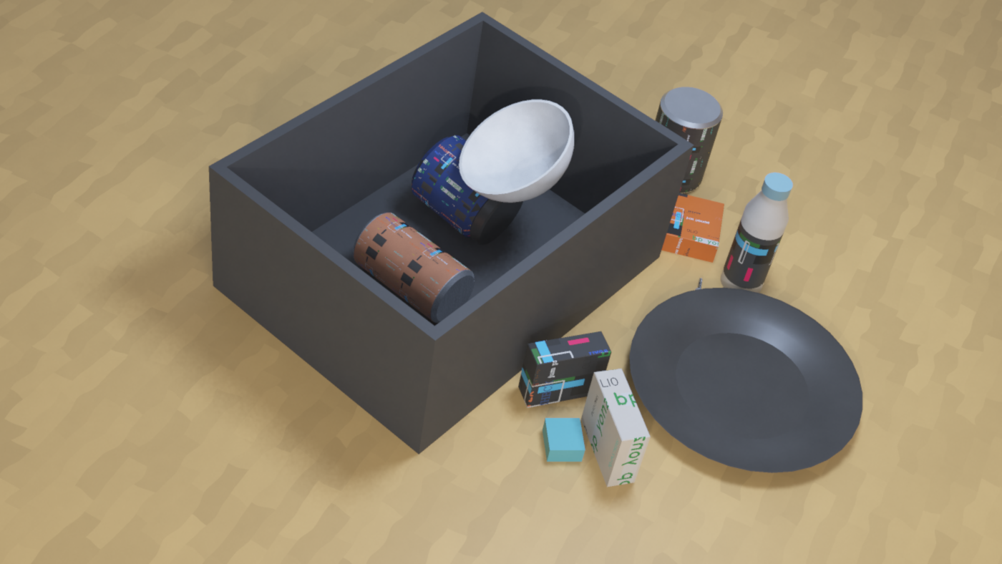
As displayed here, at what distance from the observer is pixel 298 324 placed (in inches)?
52.70

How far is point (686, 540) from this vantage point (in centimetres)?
128.0

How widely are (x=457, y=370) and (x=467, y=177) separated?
0.257 meters

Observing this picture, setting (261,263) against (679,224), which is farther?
(679,224)

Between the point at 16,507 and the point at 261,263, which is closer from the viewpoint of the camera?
the point at 16,507

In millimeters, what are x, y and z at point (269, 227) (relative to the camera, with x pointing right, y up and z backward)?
(-220, 51, -1281)

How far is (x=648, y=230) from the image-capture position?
4.785 ft

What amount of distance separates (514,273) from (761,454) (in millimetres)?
320

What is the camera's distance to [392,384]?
1.274 meters

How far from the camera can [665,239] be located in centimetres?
153.4

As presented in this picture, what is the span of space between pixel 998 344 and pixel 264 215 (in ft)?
2.719

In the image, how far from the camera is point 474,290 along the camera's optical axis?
4.800ft

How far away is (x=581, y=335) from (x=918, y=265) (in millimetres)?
482

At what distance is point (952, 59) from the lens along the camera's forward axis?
1.890 meters

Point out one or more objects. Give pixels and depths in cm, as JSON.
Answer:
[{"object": "box", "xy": [562, 368], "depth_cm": 133.3}, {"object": "jar", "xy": [456, 196], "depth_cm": 146.3}]

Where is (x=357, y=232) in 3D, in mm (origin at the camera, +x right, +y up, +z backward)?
(-160, 55, -1500)

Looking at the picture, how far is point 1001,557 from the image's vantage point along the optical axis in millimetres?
1314

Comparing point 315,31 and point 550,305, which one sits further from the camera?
point 315,31
